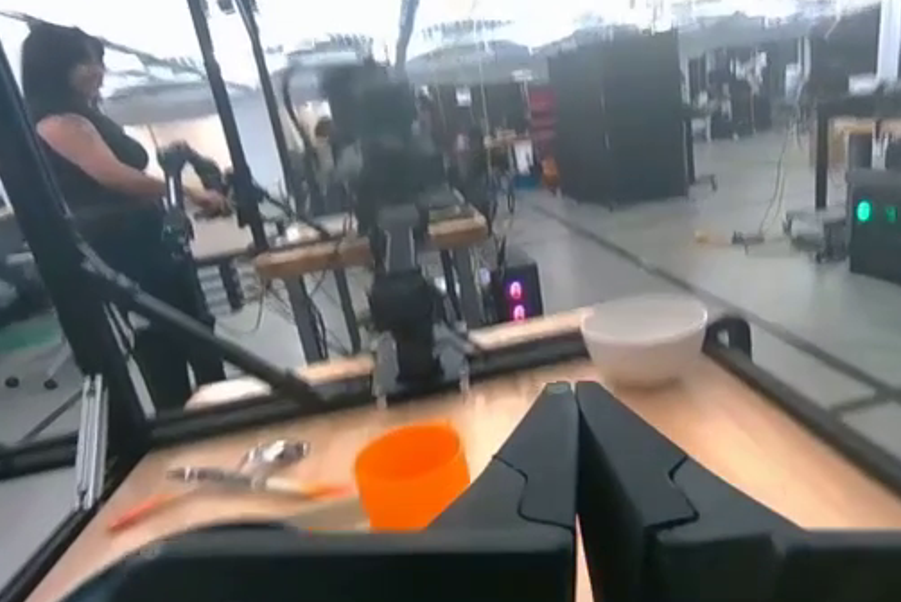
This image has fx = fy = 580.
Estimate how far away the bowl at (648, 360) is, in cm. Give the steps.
Actual size ≈ 13.3 cm
Opposite edges: (584, 340), (702, 340)
Apparent size = 702 - 584 = 118 px
Depth = focal length × actual size / apparent size = 580 × 13.3 / 118 = 65.4 cm
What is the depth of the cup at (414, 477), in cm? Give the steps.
Actual size ≈ 7.9 cm
Opposite edges: (360, 491), (466, 464)
Apparent size = √((466 - 360)² + (491 - 464)²) = 109 px
Depth = focal length × actual size / apparent size = 580 × 7.9 / 109 = 42.0 cm
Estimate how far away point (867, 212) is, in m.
3.62
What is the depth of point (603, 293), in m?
3.94
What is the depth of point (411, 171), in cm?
56.4
